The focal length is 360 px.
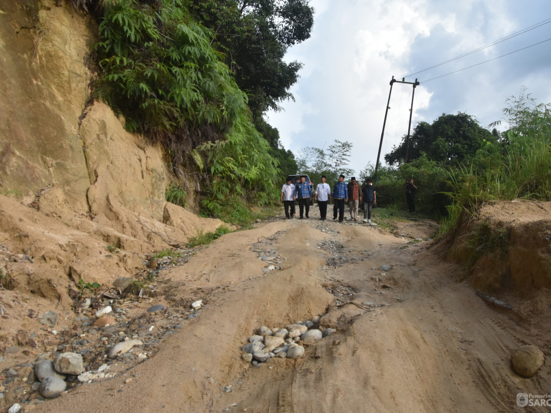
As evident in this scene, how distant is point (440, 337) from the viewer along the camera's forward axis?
370 centimetres

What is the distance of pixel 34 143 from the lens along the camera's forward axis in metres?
6.68

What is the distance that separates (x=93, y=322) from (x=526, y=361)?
4693 millimetres

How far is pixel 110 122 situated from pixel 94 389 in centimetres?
635

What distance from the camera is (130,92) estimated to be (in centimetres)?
835

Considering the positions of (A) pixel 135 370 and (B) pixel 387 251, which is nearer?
(A) pixel 135 370

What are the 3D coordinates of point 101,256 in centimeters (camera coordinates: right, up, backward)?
(-273, -79, -577)

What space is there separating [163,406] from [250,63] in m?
16.8

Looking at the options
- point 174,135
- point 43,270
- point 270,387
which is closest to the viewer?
point 270,387

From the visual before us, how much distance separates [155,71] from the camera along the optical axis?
8668 millimetres

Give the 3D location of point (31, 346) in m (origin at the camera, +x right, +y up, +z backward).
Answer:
(-2.51, -1.45, -3.81)

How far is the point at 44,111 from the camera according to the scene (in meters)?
6.98

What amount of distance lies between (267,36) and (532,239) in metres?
15.9

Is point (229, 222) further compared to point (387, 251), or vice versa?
point (229, 222)

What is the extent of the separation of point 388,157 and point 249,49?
2377 cm

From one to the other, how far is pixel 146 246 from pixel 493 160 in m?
6.66

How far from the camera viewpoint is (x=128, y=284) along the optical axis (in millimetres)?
5466

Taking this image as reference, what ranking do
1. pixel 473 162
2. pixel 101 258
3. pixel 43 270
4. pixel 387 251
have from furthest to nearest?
pixel 473 162 → pixel 387 251 → pixel 101 258 → pixel 43 270

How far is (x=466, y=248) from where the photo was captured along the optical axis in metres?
5.07

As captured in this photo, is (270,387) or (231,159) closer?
(270,387)

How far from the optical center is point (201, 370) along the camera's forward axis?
3514 mm

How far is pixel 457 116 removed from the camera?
2770 cm

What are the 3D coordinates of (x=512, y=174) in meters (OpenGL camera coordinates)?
(3.73, 0.50, -5.54)
